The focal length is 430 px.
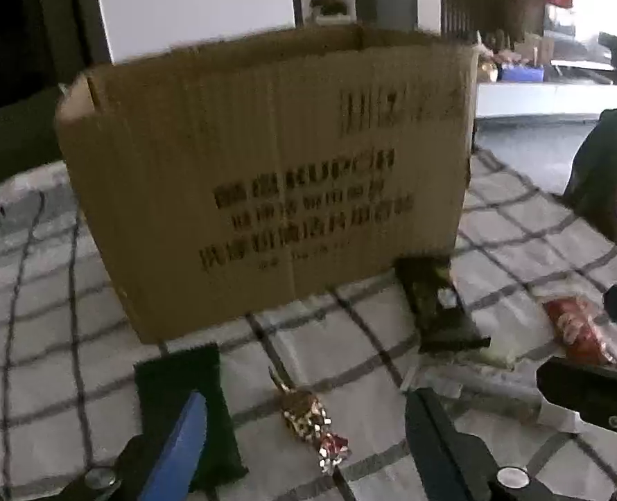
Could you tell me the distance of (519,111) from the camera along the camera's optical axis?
215.2 centimetres

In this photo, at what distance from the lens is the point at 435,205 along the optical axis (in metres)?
0.27

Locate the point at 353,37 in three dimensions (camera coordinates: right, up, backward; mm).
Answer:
(37, 180, -326)

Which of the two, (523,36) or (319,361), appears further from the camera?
(523,36)

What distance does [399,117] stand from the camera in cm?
22.2

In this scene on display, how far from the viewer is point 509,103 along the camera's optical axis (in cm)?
208.8

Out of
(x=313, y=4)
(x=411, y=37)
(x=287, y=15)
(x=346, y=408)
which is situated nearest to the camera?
(x=346, y=408)

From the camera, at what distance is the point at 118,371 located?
0.773ft

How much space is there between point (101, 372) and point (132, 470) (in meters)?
0.19

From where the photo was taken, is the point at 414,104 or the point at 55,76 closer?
the point at 414,104

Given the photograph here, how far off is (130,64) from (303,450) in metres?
0.28

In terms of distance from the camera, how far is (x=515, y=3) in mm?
2044

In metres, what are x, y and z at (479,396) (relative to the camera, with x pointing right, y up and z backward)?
(0.087, -0.073, -0.195)

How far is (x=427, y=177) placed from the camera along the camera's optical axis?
0.25 metres

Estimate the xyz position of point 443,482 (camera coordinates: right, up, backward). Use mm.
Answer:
(29, -49, -78)

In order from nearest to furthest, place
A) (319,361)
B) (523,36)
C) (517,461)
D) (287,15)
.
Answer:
1. (517,461)
2. (319,361)
3. (287,15)
4. (523,36)

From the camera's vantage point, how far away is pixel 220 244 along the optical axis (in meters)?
0.23

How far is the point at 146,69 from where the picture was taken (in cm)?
28.3

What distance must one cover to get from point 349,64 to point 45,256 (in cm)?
32.5

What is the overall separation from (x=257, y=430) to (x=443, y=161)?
18.8 cm

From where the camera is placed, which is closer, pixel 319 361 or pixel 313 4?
pixel 319 361

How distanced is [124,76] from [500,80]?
222.0 cm

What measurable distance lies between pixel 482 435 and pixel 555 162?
93.36 inches
